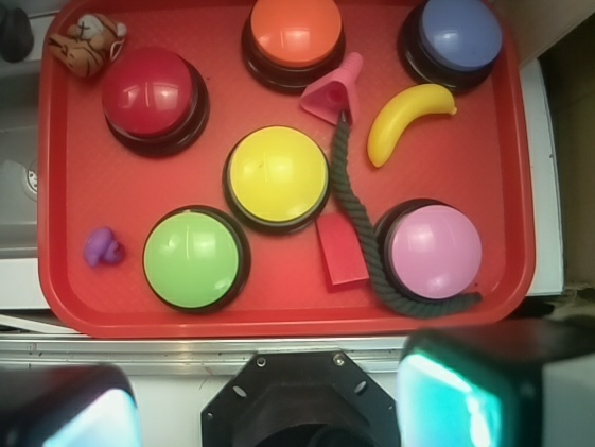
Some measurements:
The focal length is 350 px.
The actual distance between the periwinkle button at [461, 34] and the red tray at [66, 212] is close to 0.354m.
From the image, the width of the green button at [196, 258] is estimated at 0.070m.
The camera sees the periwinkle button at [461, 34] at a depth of 0.261m.
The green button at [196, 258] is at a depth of 0.256m.
